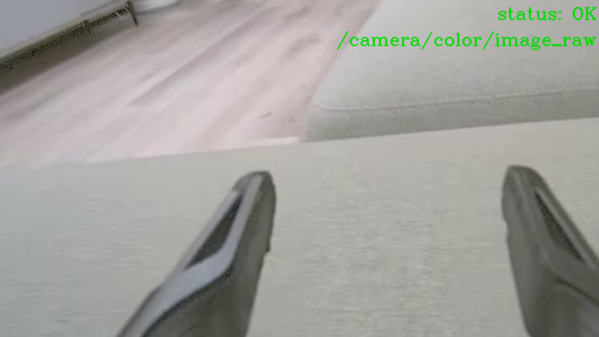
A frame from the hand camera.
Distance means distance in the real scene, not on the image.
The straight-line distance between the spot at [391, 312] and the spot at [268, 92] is 1.5 meters.
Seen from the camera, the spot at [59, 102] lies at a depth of 2.2 meters.
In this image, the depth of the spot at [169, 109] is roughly 1.8 meters.
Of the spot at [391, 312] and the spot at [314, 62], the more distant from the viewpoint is the spot at [314, 62].
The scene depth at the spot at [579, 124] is 0.4 meters.
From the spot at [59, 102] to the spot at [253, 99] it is 0.9 meters.
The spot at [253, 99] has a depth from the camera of 1.7 meters.
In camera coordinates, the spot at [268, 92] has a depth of 1.7 meters.
